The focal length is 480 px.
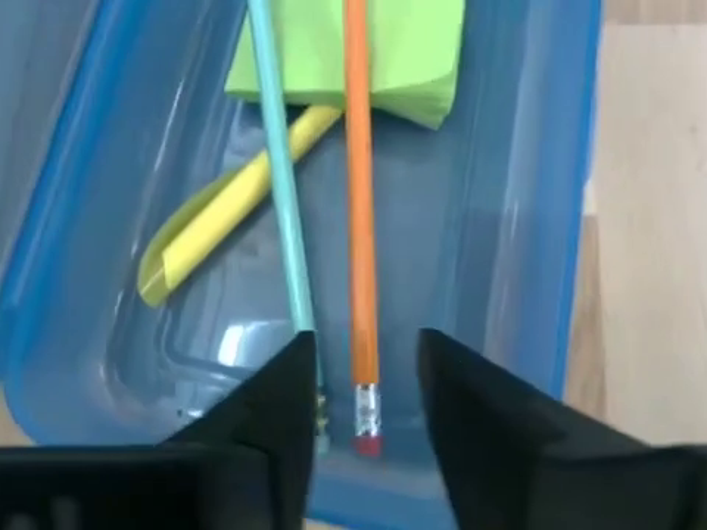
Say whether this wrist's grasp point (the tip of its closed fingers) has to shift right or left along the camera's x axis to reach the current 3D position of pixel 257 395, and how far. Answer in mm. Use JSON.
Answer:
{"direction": "left", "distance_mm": 18}

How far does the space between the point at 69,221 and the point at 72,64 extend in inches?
2.49

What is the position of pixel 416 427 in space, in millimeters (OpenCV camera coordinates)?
(18, 48, 141)

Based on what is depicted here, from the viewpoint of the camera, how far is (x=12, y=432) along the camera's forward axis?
144 mm

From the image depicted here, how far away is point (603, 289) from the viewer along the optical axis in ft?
0.500

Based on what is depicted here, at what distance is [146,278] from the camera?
0.145m

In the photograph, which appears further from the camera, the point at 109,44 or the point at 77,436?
the point at 109,44

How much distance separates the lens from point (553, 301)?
15.1 centimetres

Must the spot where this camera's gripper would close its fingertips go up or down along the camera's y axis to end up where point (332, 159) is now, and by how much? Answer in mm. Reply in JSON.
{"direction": "up", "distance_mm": 56}

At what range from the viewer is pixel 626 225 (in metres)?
0.157

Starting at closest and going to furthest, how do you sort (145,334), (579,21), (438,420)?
(438,420) → (145,334) → (579,21)

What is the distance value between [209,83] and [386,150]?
68mm

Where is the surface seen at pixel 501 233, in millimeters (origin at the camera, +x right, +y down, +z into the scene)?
(47, -10, 156)

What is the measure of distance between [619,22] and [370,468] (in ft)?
0.566

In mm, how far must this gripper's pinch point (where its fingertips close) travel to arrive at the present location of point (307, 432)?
30

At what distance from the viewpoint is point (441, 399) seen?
0.296 feet

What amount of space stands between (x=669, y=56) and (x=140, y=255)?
0.192 metres

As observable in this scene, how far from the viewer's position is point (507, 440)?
66 millimetres

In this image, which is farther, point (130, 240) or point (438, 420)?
point (130, 240)

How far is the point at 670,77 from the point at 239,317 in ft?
0.544

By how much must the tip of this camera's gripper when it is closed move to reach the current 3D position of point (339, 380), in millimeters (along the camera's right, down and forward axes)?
(-7, 15, 35)

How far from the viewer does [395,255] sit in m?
0.155

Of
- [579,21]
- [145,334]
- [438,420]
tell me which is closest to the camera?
[438,420]

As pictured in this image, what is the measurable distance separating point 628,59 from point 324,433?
161 millimetres

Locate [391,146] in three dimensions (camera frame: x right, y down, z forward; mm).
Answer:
(12, -40, 163)

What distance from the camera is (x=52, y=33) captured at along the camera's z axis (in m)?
0.176
